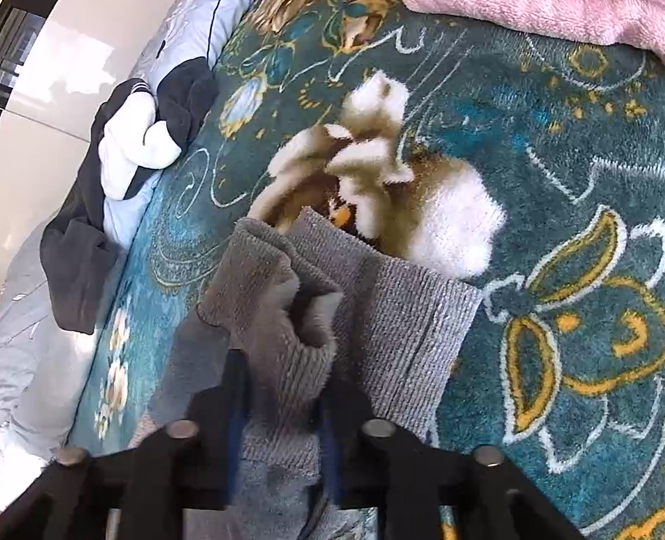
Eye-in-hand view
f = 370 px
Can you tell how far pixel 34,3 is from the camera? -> Approx. 202.4 centimetres
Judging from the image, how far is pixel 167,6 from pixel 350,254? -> Approx. 182.3 centimetres
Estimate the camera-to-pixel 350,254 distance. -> Approx. 13.8 centimetres
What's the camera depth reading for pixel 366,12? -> Approx. 20.2 centimetres
